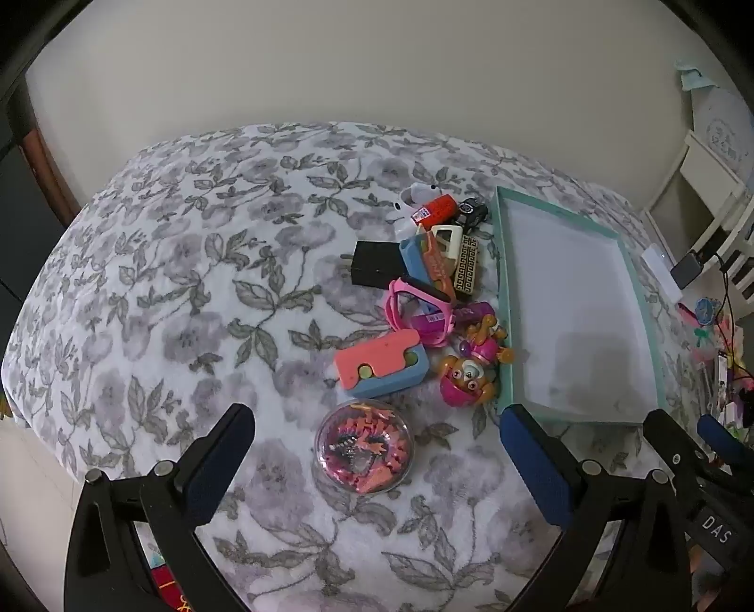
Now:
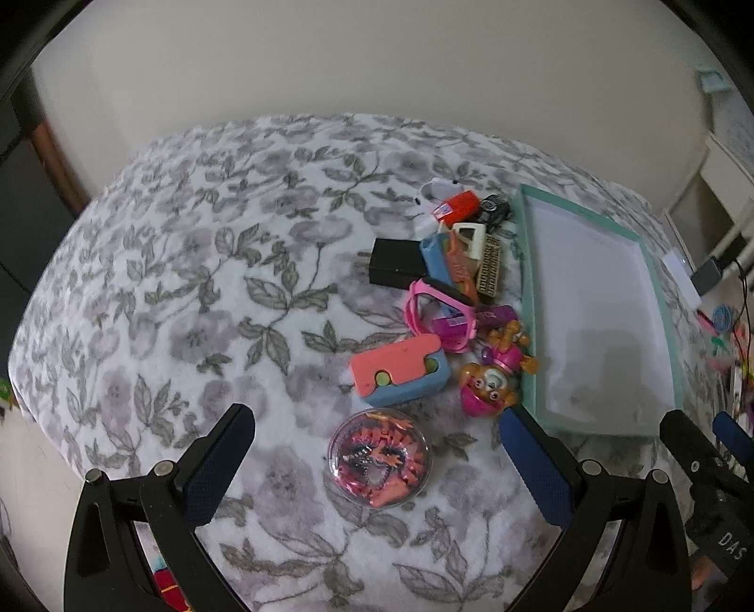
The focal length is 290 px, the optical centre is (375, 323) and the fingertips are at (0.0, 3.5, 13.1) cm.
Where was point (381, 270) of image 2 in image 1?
[362, 271]
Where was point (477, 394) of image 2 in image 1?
[456, 384]
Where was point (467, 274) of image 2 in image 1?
[444, 273]
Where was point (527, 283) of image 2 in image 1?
[503, 281]
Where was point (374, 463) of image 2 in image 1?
[359, 451]
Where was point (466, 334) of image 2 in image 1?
[444, 328]
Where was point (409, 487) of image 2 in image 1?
[394, 473]
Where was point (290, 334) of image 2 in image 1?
[278, 333]
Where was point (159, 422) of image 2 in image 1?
[153, 421]
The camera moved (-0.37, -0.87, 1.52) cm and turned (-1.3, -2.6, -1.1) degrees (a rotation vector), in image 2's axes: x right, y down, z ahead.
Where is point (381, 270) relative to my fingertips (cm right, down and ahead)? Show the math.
Match in image 1: (362, 271)
Lens distortion: small
Without the rotation = (362, 271) rotated by (1.3, 2.6, 1.1) degrees = (376, 264)
Shift in y = 264 - 270 = -6 px, too small to triangulate
Estimated depth ≈ 27.4 cm
Right of the camera = (x - centre x) × depth / focal length = (381 - 375) × 27.4 / 290 = 0.6 cm
Down from the camera = (y - centre y) × depth / focal length = (270 - 323) × 27.4 / 290 = -5.0 cm
From the fingertips = (right, down, depth) - fingertips = (0.6, -5.0, 27.4) - (0.0, 3.5, 13.1) = (0.6, -8.5, 14.3) cm
Between the fingers? no
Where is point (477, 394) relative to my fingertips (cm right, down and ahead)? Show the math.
Match in image 1: (456, 384)
Lens distortion: too large to triangulate
Estimated depth ≈ 20.2 cm
Right of the camera ≈ 7.6 cm
Down from the camera ≈ 5.3 cm
From the fingertips = (right, down, depth) - fingertips = (7.6, 5.3, 20.2) - (0.0, 3.5, 13.1) = (7.6, 1.8, 7.1) cm
Between the fingers? no
